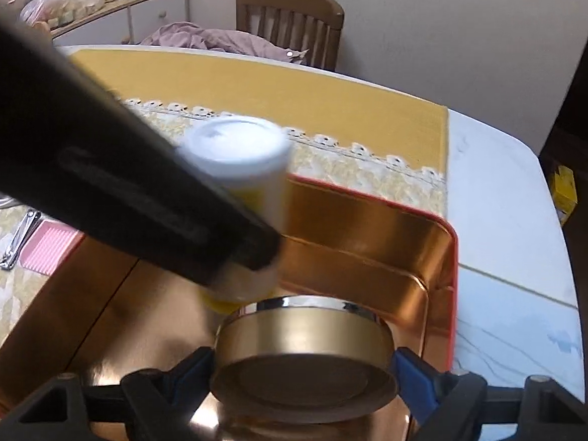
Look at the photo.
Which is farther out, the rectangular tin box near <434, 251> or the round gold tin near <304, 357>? the rectangular tin box
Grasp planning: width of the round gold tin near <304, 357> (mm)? ~60 millimeters
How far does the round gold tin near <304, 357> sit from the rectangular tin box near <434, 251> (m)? ~0.125 meters
